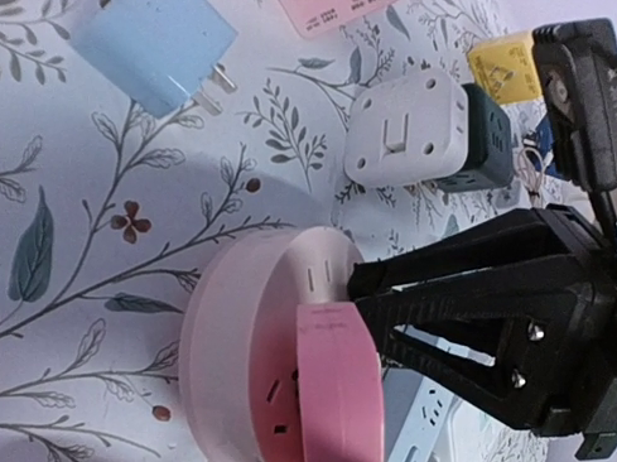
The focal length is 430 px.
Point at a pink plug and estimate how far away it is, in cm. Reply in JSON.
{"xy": [338, 413], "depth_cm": 7.9}
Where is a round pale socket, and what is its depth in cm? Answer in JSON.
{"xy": [241, 362], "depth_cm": 11.6}
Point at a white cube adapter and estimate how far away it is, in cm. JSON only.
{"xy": [405, 126], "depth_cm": 19.7}
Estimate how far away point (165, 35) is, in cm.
11.3
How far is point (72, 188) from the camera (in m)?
0.118
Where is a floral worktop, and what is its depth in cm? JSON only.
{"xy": [72, 235], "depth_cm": 11.8}
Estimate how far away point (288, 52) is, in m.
0.189
